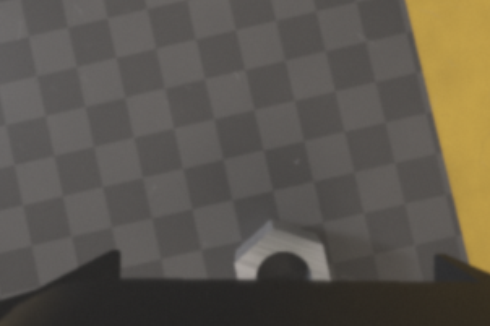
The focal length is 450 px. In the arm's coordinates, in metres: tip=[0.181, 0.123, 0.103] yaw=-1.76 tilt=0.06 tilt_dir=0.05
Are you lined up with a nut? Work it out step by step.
Nut: at (281, 240)
Going straight down, the gripper lands at: (270, 231)
Gap right in the image ≈ 0.005 m
Gap up in the image ≈ -0.004 m
Image right, in the arm's axes = (cos(yaw), sin(yaw)) = (cos(-1.76), sin(-1.76)) = (-0.188, -0.982)
Image up, in the arm's axes = (-sin(yaw), cos(yaw)) = (0.982, -0.188)
Move = gap right × image right + gap up × image up = 0.005 × (-0.188, -0.982) + (-0.004) × (0.982, -0.188) = (-0.005, -0.004) m
Target = tip + move = (0.181, 0.123) + (-0.005, -0.004) = (0.176, 0.119) m
Distance to move = √((-0.005)² + (-0.004)²) = 0.006 m
Lined up (within 0.02 m)? 0.006 < 0.02, so yes
